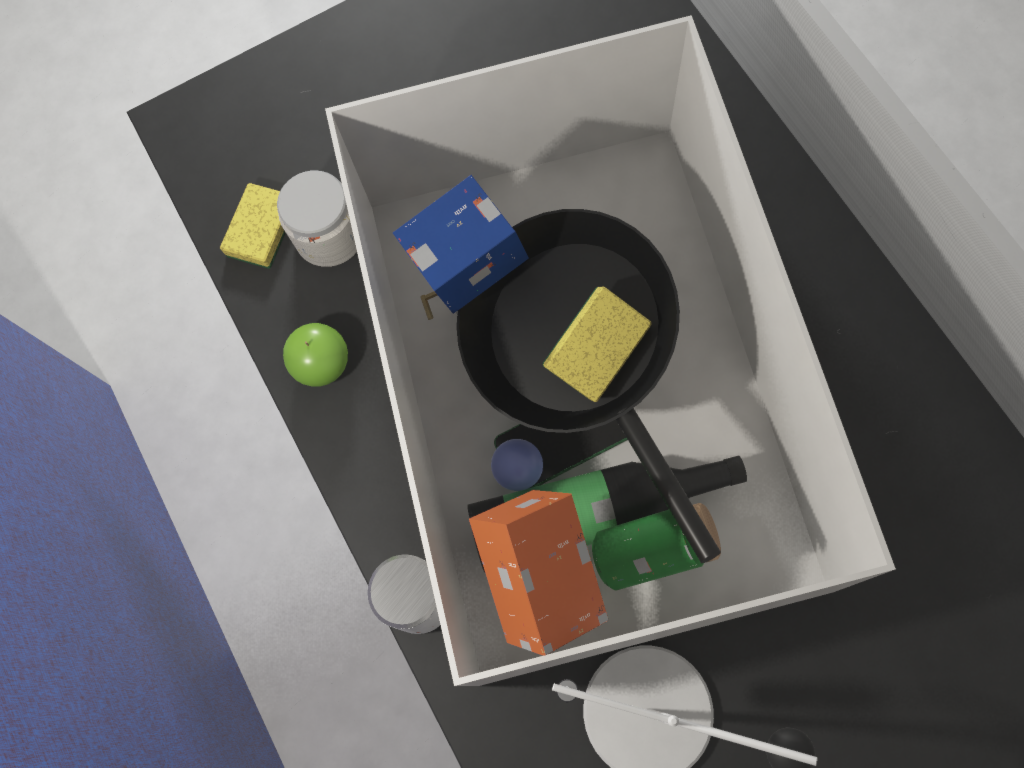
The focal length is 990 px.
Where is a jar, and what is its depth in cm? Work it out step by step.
Location: (317, 218)
Edges: (304, 172), (325, 266)
Span in the image = √((325 - 304)² + (266 - 172)²) = 96 px
Real span ≈ 11.6 cm
Distance from the camera = focal length · real span / span in the image = 990 · 11.6 / 96 = 119.6 cm
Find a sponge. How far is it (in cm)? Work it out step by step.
Location: (255, 228)
Edges: (243, 261), (274, 190)
Span in the image = √((274 - 243)² + (261 - 190)²) = 77 px
Real span ≈ 9.9 cm
Distance from the camera = focal length · real span / span in the image = 990 · 9.9 / 77 = 127.3 cm
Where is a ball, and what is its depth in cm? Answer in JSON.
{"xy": [791, 743], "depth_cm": 81.7}
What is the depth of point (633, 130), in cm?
122.8
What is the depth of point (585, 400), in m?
1.060
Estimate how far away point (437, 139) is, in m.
1.138
